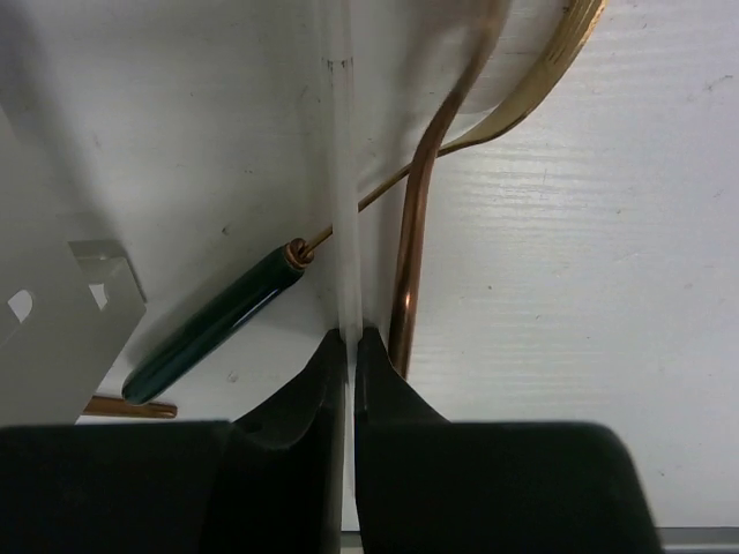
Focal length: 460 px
Which one is farther, camera-wise: the dark-handled utensil located at (207,329) or the gold utensil located at (543,81)?

the dark-handled utensil

How far is point (591,90) to the pale chopstick located at (342,208)?

66 millimeters

Find the distance between the copper handle located at (416,231) and the camera.

121 millimeters

which is deeper point (620,515) or point (543,271)

point (543,271)

